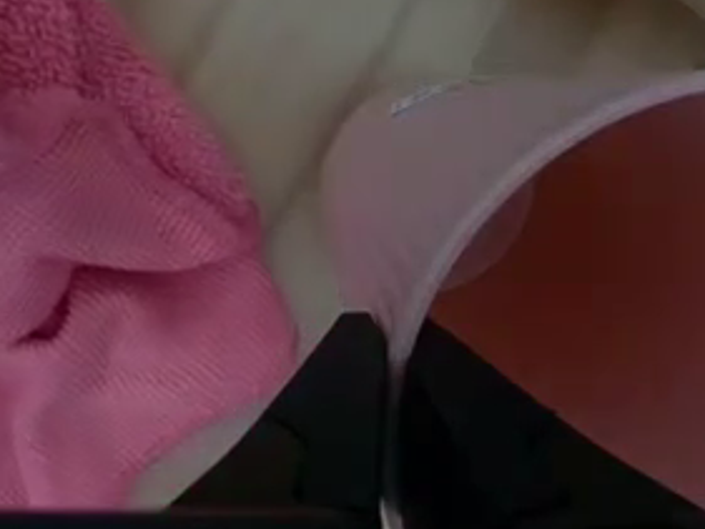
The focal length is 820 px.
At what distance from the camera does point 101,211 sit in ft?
0.56

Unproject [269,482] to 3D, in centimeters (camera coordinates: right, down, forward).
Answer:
(-0.7, 1.7, 6.3)

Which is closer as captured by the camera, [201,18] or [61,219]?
[61,219]

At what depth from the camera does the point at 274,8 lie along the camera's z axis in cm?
20.0

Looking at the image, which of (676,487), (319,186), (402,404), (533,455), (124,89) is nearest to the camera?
(533,455)

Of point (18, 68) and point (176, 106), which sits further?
point (176, 106)

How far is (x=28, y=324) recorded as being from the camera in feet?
0.58

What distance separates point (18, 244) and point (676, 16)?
180 millimetres

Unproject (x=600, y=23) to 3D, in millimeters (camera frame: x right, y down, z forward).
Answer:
(67, -65, 220)

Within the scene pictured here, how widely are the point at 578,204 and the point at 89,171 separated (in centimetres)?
10.6

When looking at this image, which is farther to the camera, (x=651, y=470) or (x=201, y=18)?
(x=201, y=18)

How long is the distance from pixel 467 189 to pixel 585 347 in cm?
8.4

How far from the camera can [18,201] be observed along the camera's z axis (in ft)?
0.52

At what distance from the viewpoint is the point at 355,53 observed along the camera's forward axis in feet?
0.68

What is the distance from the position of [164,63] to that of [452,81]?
0.246ft

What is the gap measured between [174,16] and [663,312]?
0.13 metres

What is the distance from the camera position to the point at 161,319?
0.19 metres

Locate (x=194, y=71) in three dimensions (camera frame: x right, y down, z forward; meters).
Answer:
(-0.040, -0.048, 0.199)

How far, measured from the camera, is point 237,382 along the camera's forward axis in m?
0.20

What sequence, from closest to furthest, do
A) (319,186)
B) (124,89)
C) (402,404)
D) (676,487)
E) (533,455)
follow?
(533,455)
(402,404)
(676,487)
(124,89)
(319,186)

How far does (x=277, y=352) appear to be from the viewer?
0.21 m

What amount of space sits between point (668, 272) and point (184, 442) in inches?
5.20

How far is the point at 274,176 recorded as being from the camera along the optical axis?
0.21 metres
